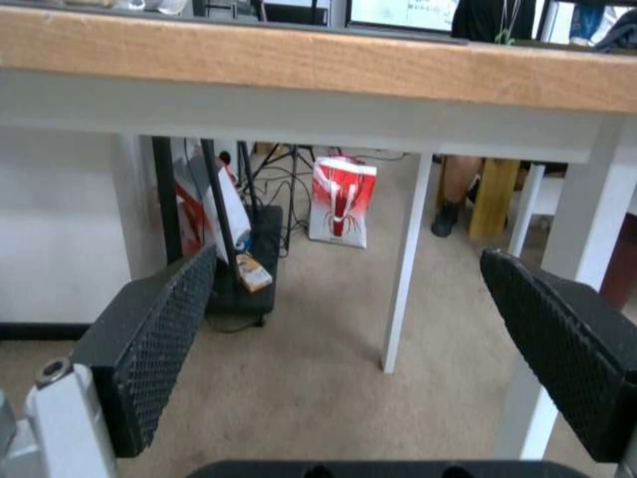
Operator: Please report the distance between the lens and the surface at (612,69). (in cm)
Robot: 16.5
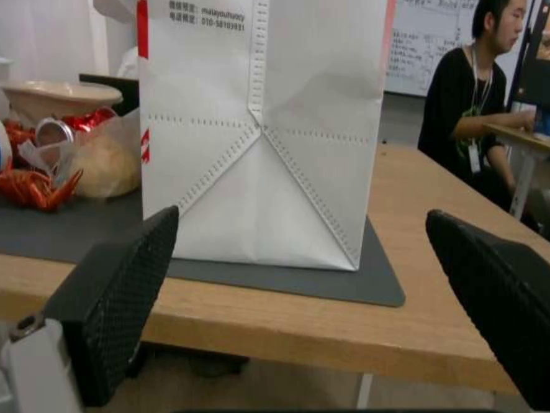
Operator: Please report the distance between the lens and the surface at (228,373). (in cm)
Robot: 113.1
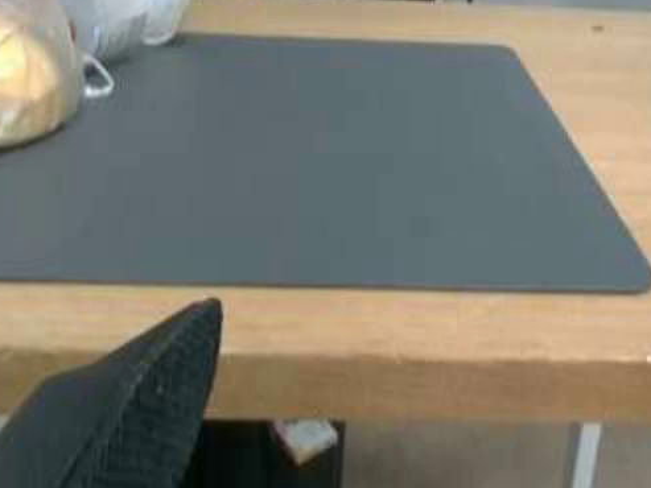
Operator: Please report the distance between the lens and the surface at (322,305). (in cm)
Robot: 22.5
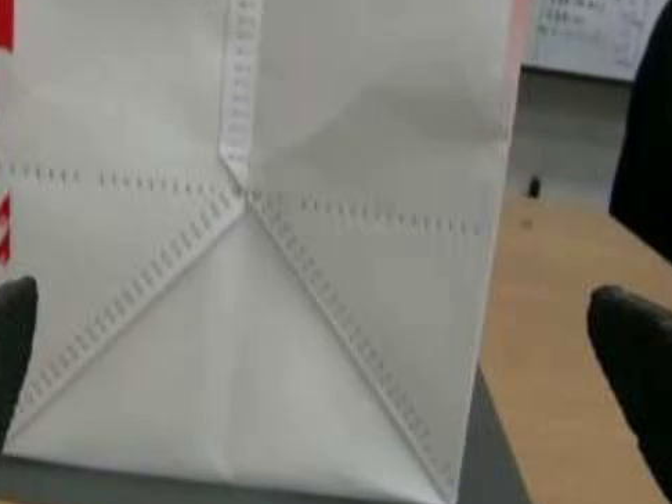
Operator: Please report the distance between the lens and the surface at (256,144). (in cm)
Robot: 24.2
